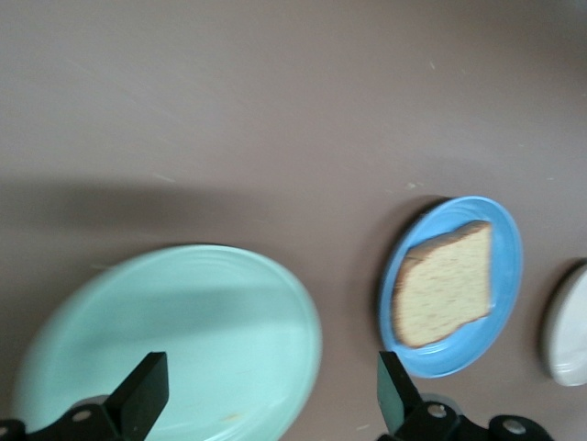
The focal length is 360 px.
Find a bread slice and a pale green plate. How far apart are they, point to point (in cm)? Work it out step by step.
Bread slice: at (443, 288), depth ≈ 35.5 cm
Pale green plate: at (233, 319), depth ≈ 26.8 cm
Offset in the image plane ≈ 19.5 cm
Depth offset = 35.5 - 26.8 = 8.7 cm
Straight-line distance = √(offset in the image plane² + depth offset²) = √(19.5² + 8.7²) = 21.4 cm
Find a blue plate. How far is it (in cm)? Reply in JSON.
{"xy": [451, 354], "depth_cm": 40.0}
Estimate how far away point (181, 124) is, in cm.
23.1
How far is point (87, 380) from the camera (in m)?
0.227
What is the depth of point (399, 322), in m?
0.343
